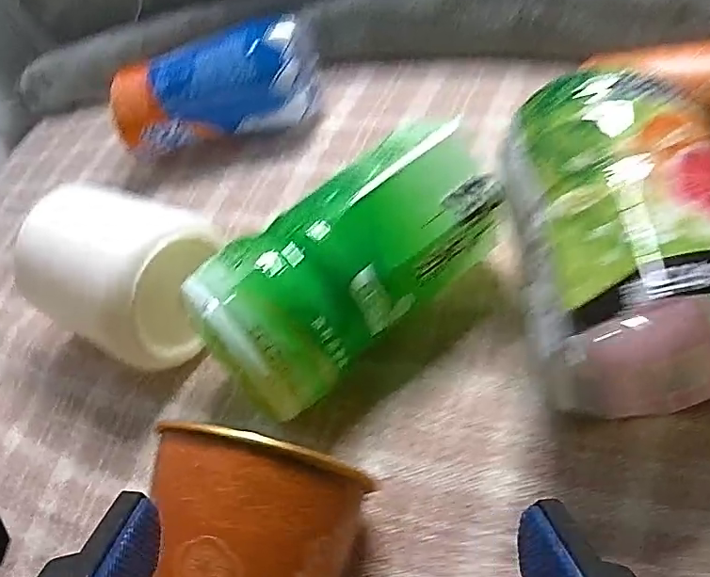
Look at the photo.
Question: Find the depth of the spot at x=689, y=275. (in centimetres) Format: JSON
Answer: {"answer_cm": 12.8}

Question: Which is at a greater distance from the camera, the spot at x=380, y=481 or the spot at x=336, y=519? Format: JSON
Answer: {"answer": "spot at x=380, y=481"}

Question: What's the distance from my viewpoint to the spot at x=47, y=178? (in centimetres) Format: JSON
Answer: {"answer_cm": 43.4}

